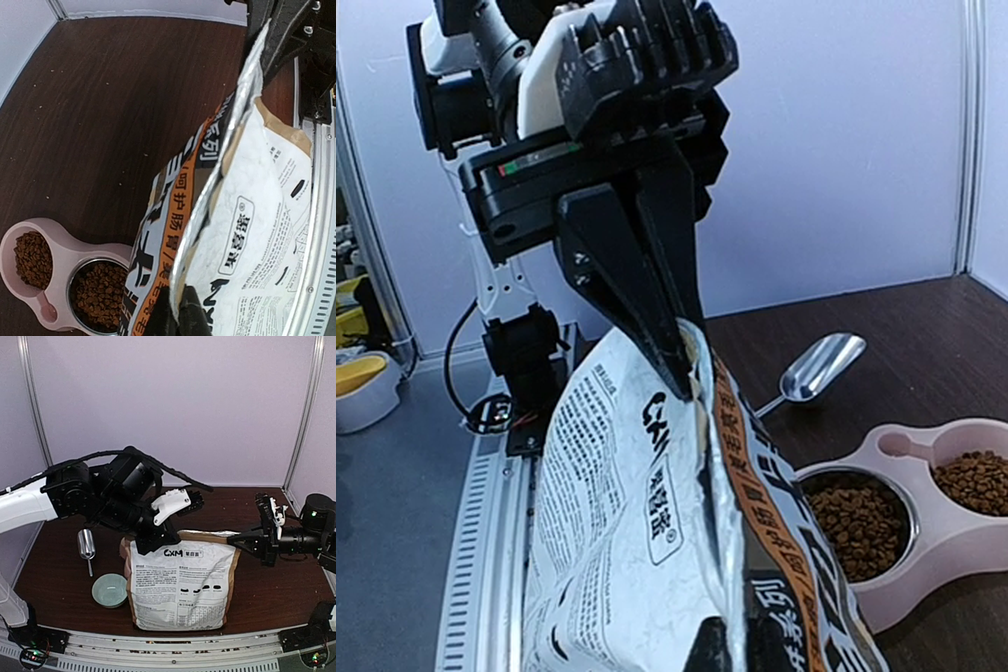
> For alignment with the ribbed white-and-black housing at (642, 60), what lateral step should the arm take in cm?
left by 2.2
> How much reach is still needed along the approach axis to get level with the ribbed white-and-black housing at (642, 60) in cm? Digits only.
6.0
> Self-check: in my camera frame, up or down to aim at the ribbed white-and-black housing at (642, 60)?
up
